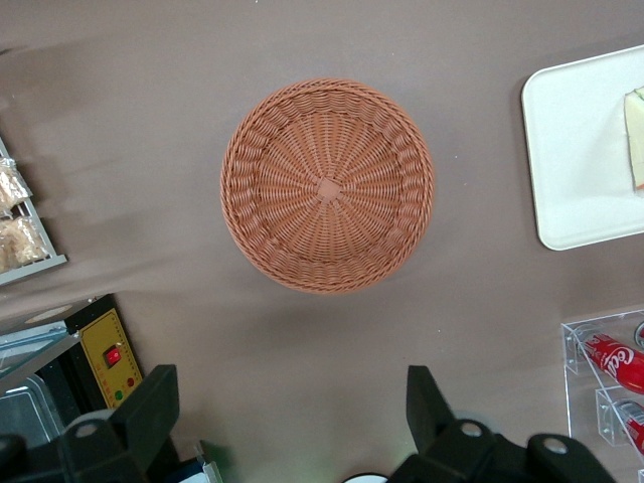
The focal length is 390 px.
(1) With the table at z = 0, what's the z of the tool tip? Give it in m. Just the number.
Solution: 0.441
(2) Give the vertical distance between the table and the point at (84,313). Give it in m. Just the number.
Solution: 0.080
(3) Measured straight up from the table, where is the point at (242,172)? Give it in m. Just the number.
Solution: 0.034
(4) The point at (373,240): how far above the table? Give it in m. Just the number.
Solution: 0.016
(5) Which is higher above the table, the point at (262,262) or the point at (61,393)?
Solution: point at (61,393)
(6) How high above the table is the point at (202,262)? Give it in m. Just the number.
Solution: 0.000
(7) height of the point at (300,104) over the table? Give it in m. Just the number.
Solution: 0.035
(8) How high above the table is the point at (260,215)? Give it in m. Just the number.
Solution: 0.015
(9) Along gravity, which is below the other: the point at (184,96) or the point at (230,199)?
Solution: point at (184,96)
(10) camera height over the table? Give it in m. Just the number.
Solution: 0.591
